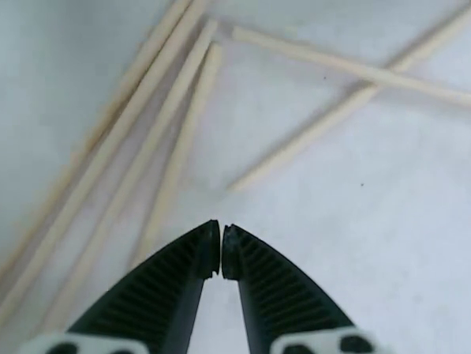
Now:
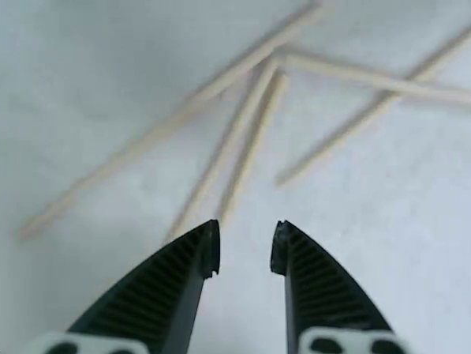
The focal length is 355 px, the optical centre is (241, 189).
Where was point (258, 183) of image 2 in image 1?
[194, 190]
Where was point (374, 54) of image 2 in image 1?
[343, 35]
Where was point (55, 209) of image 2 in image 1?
out of view
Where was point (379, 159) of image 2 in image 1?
[348, 166]
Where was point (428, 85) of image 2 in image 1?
[409, 77]
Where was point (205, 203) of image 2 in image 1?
[124, 212]
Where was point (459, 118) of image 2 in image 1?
[448, 120]
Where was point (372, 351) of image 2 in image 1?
on the gripper
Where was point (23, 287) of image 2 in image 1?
out of view
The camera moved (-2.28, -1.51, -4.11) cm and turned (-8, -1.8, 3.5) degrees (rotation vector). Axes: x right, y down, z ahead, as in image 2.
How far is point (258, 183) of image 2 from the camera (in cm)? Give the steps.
Same point in image 1: (194, 190)
Lens distortion: small
Corrected for the turn = (194, 190) rotated by (8, 1.8, -3.5) degrees = (204, 143)
Shift in x = 204 - 258 = -54 px
Pixels from centre = 204 - 241 = -37 px
Depth = (focal length * move right - pixels from centre * move ahead) / shift = (355 * (-2.28) - (-37) * (-4.11)) / (-54) = (-809.4 - 152.07) / (-54) = -961.47 / (-54) = 17.8 cm
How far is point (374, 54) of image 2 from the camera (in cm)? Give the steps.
Same point in image 1: (343, 35)
Lens distortion: small
Corrected for the turn = (343, 35) rotated by (8, 1.8, -3.5) degrees = (352, -37)
Shift in y = -37 - 54 = -91 px
Pixels from centre = -37 - 189 = -226 px
Depth = (focal length * move down - pixels from centre * move ahead) / shift = (355 * (-1.51) - (-226) * (-4.11)) / (-91) = (-536.05 - 928.86) / (-91) = -1464.91 / (-91) = 16.1 cm
